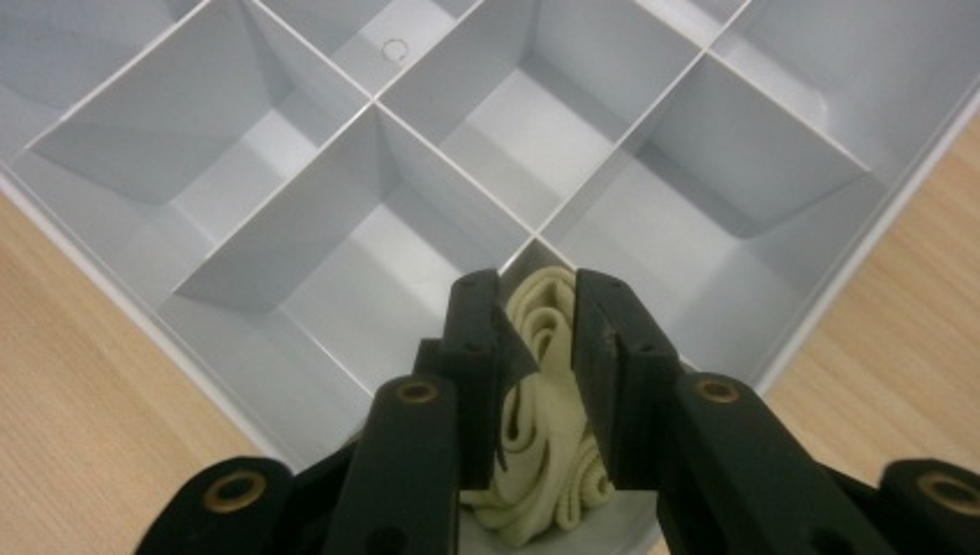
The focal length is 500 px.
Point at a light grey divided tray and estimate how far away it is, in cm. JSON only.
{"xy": [280, 158], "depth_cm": 20.2}
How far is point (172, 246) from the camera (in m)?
0.176
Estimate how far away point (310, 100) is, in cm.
20.4
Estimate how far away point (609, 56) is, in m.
0.181
